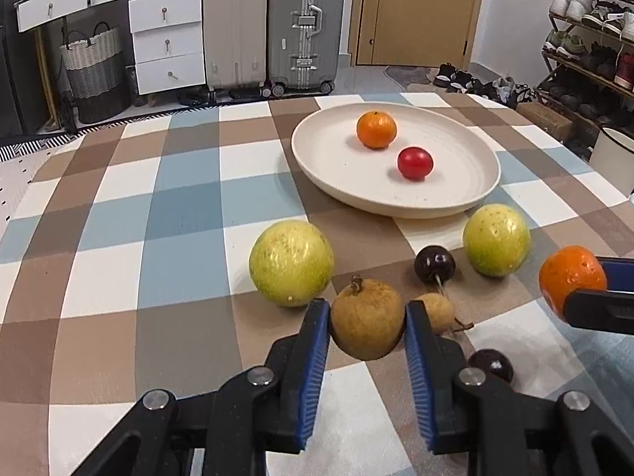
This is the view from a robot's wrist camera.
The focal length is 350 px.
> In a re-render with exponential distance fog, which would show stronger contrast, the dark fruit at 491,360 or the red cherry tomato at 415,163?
the dark fruit
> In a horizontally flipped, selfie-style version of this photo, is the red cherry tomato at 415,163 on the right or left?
left
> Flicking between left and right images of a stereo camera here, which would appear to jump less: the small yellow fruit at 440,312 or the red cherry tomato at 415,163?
the red cherry tomato
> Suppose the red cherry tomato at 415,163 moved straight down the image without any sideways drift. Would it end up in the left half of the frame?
no
